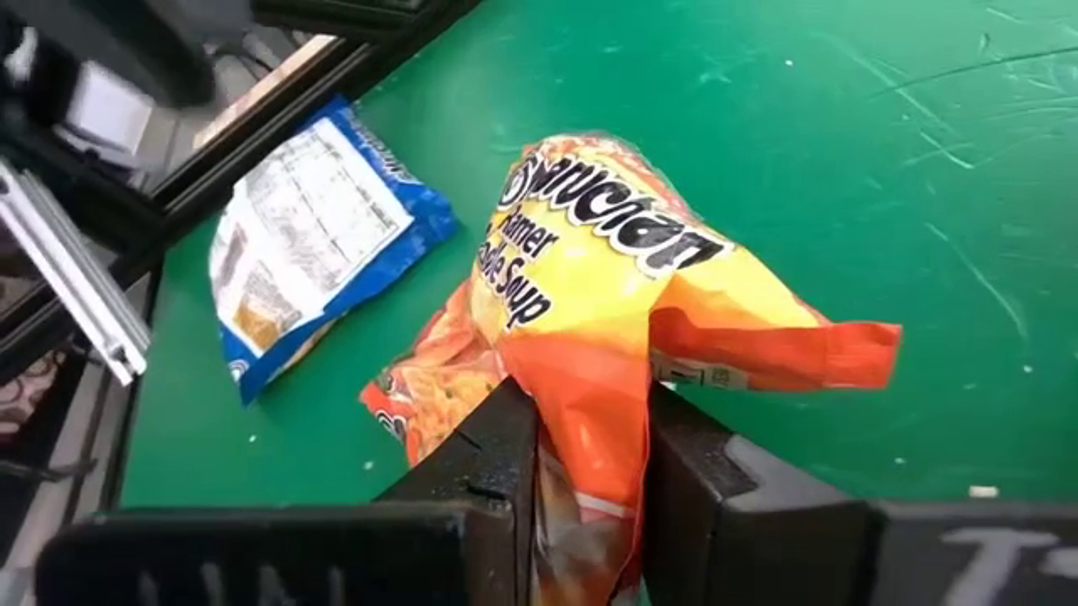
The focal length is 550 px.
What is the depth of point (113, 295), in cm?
31.9
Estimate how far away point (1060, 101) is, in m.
0.140
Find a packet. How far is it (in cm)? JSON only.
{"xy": [334, 219], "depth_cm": 23.8}
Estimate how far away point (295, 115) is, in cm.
35.9
